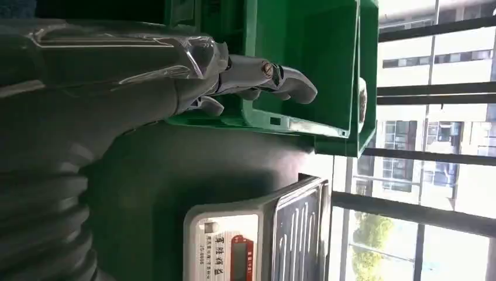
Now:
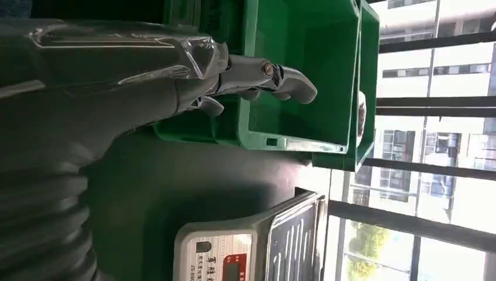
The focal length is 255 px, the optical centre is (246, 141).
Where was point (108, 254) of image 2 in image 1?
[121, 234]
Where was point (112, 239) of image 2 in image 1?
[123, 219]
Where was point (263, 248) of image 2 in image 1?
[269, 229]
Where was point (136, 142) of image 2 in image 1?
[143, 126]
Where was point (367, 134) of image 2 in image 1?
[368, 121]
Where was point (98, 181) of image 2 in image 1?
[109, 163]
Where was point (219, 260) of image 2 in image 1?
[227, 241]
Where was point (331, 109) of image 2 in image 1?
[332, 95]
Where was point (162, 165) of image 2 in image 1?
[169, 149]
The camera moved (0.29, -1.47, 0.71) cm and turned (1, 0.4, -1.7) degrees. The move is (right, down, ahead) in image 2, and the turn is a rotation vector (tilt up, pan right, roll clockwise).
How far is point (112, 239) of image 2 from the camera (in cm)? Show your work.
Same point in image 1: (123, 219)
Lens distortion: small
Corrected for the turn = (123, 219) rotated by (-1, -0.4, 1.7) degrees = (118, 220)
Disparity in y = 220 - 239 = -19 px
Pixels from centre = 220 - 141 = 79 px
Depth = (focal length * move down - pixels from centre * move ahead) / disparity = (255 * (-1.47) - 79 * 0.71) / (-19) = (-374.85 - 56.09) / (-19) = -430.94 / (-19) = 22.7 cm
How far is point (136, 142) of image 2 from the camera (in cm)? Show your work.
Same point in image 1: (143, 126)
Lens distortion: small
Corrected for the turn = (143, 126) rotated by (-1, -0.4, 1.7) degrees = (141, 127)
Disparity in y = 127 - 142 = -15 px
Pixels from centre = 127 - 141 = -14 px
Depth = (focal length * move down - pixels from centre * move ahead) / disparity = (255 * (-1.47) - (-14) * 0.71) / (-15) = (-374.85 - (-9.94)) / (-15) = -364.91 / (-15) = 24.3 cm
